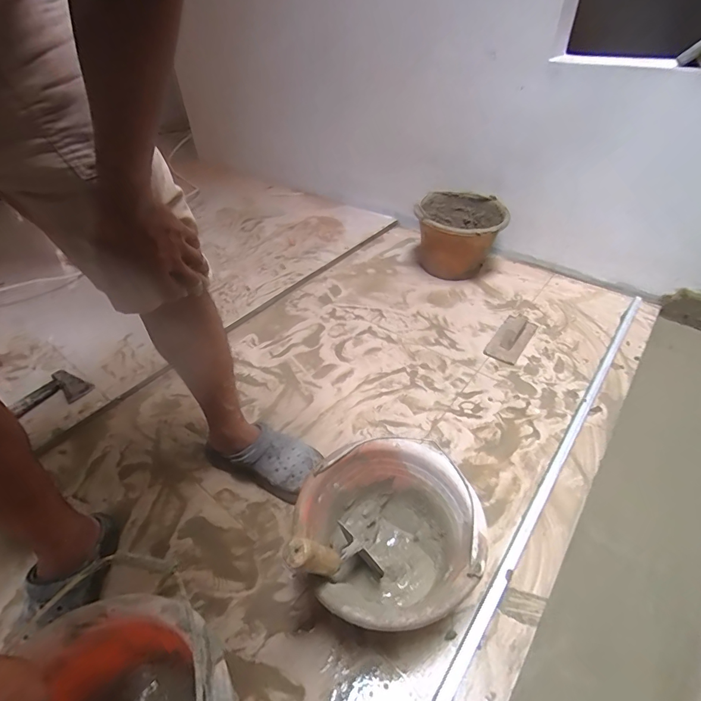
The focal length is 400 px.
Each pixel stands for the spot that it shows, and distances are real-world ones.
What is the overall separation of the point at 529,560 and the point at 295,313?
814mm

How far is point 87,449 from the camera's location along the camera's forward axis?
2.711 feet

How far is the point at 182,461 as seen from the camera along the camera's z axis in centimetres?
79.8

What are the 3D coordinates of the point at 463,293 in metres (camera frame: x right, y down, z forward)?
(0.340, -0.171, 1.208)

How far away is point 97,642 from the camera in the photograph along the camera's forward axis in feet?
1.51

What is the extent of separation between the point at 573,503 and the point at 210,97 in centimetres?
195.3

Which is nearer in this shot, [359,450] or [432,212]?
[359,450]

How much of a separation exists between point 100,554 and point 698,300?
156.8 centimetres

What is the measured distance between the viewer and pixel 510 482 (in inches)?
30.25

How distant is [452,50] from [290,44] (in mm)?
714

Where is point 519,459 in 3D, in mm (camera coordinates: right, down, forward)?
(337, 218, 805)

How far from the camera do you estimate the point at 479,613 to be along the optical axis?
592 millimetres

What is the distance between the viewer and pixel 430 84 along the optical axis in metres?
1.31

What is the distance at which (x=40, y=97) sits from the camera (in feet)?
1.26

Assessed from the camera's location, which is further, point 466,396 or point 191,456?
point 466,396

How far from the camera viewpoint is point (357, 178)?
1.62m

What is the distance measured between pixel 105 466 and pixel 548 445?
2.913 feet

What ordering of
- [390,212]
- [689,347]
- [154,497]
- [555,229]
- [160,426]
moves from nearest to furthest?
[154,497]
[160,426]
[689,347]
[555,229]
[390,212]

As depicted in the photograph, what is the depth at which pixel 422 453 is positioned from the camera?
626 mm

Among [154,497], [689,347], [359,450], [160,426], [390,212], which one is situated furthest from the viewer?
[390,212]

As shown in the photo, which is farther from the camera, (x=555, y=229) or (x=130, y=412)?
(x=555, y=229)

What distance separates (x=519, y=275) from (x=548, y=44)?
0.59 m

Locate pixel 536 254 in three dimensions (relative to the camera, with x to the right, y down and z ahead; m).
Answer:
(0.606, -0.311, 1.313)
